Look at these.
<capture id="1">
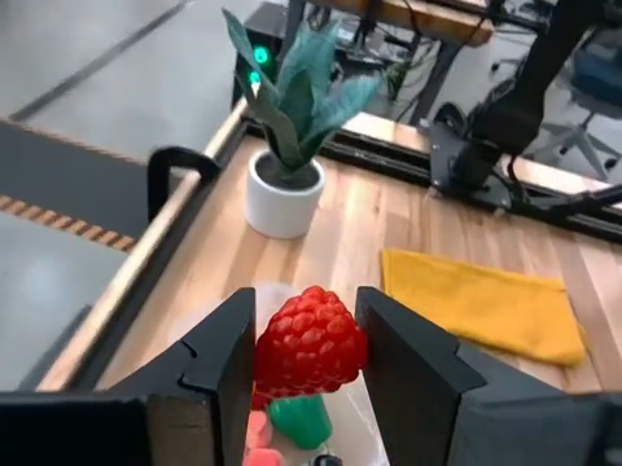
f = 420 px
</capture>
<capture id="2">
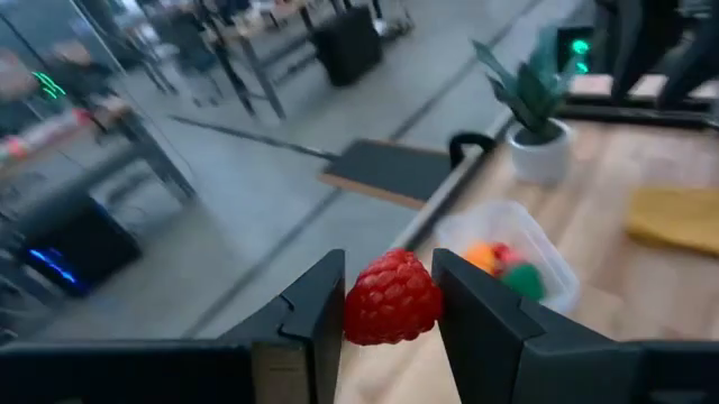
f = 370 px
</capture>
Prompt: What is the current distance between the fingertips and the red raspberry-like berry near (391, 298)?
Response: 1.8 centimeters.

